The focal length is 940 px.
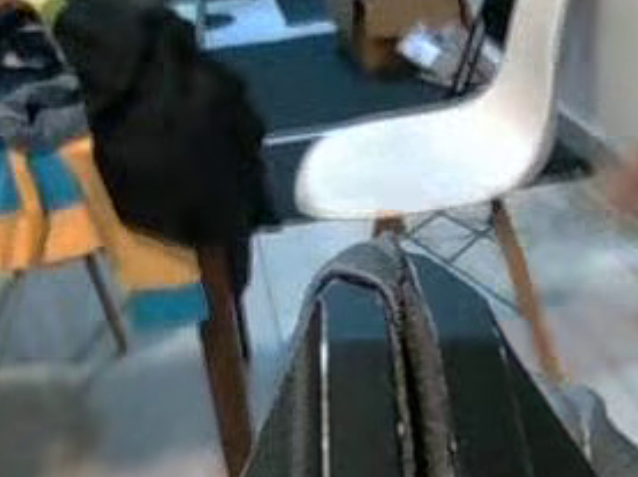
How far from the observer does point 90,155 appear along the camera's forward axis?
0.932 meters

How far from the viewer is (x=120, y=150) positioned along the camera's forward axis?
0.924 meters

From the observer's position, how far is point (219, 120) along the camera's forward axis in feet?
3.195

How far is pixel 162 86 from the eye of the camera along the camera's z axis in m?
0.953

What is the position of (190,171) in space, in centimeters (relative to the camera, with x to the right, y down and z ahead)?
(-13.2, -6.8, 93.9)

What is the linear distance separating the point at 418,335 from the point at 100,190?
88.9cm

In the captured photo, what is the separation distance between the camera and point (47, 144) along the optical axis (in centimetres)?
91.9

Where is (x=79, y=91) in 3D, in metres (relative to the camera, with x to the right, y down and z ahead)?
(-0.249, -0.153, 0.953)

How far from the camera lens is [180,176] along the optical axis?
0.935 meters

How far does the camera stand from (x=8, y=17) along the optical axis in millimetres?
979

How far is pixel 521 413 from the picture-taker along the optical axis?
0.080 metres

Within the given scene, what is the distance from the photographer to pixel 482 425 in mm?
78

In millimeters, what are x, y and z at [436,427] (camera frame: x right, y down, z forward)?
(9, 15, 77)
